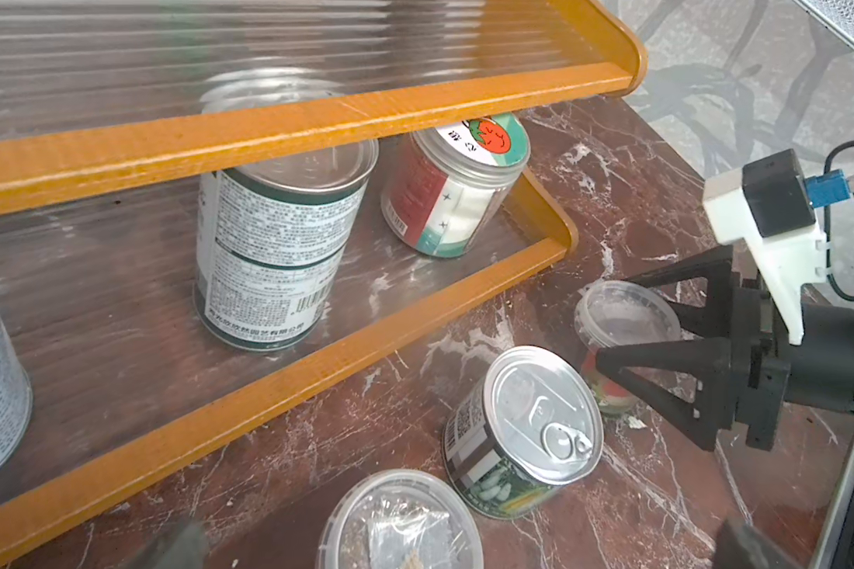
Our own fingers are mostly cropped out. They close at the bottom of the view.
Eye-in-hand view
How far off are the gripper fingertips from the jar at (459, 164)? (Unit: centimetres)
25.6
